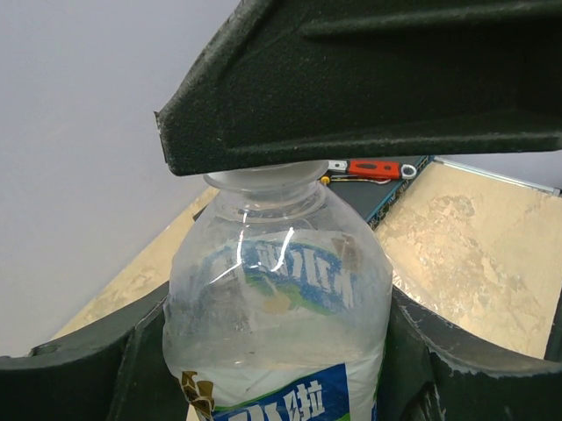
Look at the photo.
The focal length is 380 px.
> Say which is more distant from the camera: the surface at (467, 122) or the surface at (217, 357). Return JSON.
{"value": "surface at (217, 357)"}
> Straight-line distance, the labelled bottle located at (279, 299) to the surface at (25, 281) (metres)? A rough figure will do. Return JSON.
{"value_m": 0.68}
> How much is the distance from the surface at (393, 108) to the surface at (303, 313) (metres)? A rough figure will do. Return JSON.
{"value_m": 0.05}
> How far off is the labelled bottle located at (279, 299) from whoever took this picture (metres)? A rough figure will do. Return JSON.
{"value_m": 0.09}
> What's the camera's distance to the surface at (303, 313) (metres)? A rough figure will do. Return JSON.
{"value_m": 0.09}
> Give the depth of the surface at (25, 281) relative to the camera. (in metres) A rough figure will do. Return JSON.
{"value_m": 0.63}
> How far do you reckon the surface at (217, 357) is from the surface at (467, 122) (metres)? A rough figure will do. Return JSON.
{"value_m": 0.08}
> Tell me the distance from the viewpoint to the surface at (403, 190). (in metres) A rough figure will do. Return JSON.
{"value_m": 0.74}
